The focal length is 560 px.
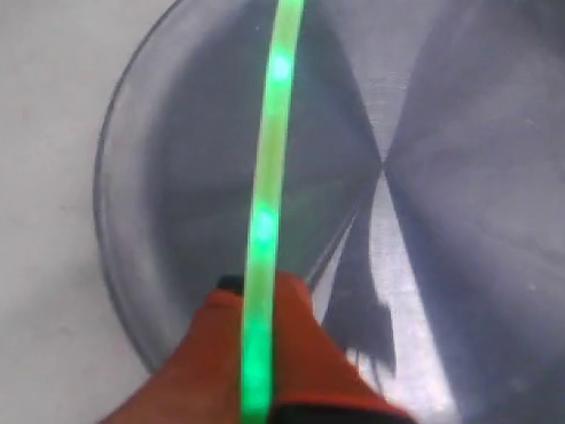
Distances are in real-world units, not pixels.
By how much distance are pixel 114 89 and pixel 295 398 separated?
0.741 feet

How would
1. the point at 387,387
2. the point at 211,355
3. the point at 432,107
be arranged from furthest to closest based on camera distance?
1. the point at 432,107
2. the point at 387,387
3. the point at 211,355

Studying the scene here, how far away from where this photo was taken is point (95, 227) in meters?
0.253

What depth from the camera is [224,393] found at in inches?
2.96

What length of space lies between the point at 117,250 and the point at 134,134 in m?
0.054

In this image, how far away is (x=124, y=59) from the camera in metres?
0.276

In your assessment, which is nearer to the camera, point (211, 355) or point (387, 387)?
point (211, 355)

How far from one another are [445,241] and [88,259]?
0.510ft

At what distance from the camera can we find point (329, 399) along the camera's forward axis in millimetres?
75

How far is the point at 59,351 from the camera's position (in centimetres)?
24.1

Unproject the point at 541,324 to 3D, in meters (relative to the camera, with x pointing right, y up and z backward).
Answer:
(0.103, -0.045, -0.237)

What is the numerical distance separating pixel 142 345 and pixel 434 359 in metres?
0.119

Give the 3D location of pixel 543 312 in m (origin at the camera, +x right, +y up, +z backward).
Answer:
(0.105, -0.040, -0.238)

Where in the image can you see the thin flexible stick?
(272,123)

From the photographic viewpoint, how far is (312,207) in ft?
0.823

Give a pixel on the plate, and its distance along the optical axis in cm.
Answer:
(489,204), 25.0 cm

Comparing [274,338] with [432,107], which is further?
[432,107]

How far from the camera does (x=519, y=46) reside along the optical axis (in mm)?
267

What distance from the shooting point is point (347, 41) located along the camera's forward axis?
0.885 feet
